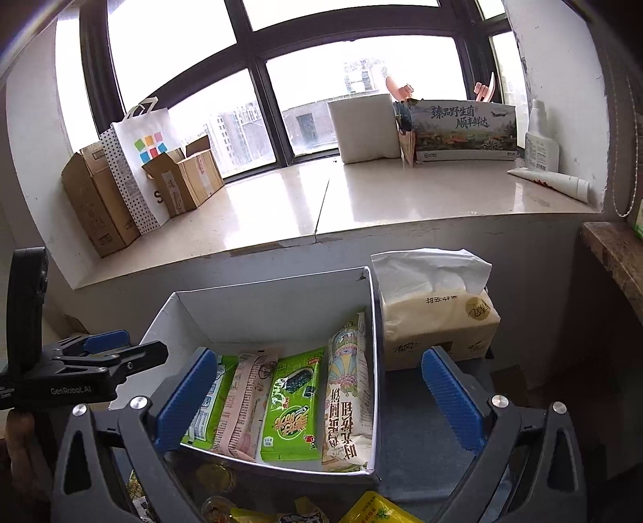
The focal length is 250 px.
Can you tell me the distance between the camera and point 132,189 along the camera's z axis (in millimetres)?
586

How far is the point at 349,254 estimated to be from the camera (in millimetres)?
345

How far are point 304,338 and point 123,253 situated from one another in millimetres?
670

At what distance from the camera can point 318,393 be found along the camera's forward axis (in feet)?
0.88

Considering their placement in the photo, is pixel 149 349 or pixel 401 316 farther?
pixel 401 316

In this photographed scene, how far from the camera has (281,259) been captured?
1.201ft

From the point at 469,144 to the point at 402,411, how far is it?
23.16 inches

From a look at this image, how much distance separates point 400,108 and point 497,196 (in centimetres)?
34.3

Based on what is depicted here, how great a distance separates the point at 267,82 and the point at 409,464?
979 mm

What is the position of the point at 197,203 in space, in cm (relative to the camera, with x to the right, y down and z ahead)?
(-37.3, -23.5, 68.5)

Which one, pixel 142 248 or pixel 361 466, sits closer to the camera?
pixel 361 466

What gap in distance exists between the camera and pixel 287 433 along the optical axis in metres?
0.23

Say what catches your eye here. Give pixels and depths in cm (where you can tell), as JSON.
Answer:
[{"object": "printed carton", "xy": [462, 133], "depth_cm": 43.8}, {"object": "white block", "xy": [366, 129], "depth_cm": 53.9}, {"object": "dotted paper bag", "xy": [141, 169], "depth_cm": 58.4}, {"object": "yellow packet", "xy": [378, 509]}, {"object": "tissue pack", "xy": [438, 318], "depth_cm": 23.6}]

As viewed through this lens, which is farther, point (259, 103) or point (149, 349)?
point (259, 103)

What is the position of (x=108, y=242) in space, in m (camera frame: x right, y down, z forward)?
(-0.734, -0.128, 0.636)

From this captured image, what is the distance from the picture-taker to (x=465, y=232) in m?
0.29

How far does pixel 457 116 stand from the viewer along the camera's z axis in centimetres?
41.4

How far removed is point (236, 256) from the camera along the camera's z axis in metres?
0.37
